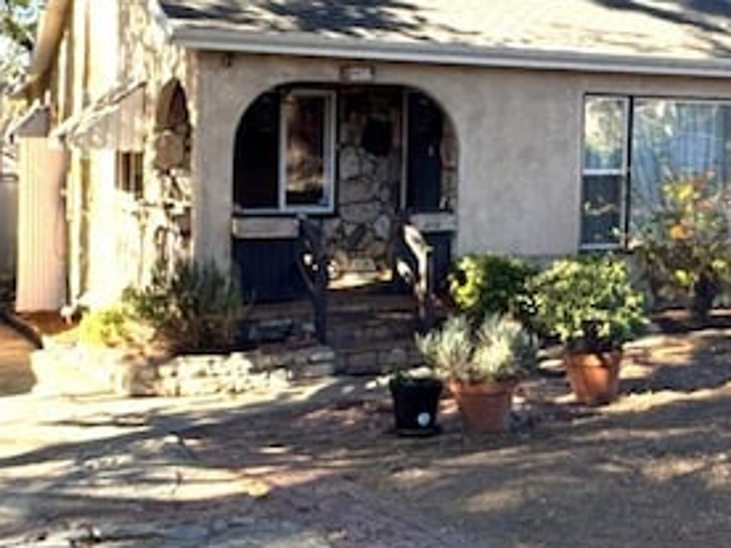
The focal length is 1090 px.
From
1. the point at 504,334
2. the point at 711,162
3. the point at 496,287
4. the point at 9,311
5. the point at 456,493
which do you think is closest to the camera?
the point at 456,493

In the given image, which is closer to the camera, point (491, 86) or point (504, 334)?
point (504, 334)

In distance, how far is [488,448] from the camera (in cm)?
772

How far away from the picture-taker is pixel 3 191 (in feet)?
62.6

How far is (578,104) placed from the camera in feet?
40.2

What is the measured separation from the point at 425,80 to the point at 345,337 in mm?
2803

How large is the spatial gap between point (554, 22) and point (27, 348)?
7.69 metres

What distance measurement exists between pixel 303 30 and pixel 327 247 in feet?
7.52

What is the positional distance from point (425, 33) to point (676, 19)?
4.34 m

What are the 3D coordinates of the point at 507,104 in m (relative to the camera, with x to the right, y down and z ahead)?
(1.57, -1.87, 11.88)

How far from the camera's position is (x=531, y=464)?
283 inches

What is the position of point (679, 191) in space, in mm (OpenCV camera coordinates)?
(3497, -914, 11994)

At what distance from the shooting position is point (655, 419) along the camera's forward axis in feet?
26.9

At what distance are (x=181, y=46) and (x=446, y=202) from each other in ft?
12.1

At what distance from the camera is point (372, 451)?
793cm

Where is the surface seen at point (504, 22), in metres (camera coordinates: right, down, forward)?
(1.58, -2.85, 12.10)

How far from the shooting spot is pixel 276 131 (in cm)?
1230

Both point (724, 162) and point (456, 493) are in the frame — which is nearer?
point (456, 493)

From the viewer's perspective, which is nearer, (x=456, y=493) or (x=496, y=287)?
(x=456, y=493)

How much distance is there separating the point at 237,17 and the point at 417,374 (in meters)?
4.21

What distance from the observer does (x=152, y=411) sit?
968 centimetres

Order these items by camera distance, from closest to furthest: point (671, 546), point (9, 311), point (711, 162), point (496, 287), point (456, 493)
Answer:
point (671, 546) < point (456, 493) < point (496, 287) < point (711, 162) < point (9, 311)

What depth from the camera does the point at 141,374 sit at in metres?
10.4
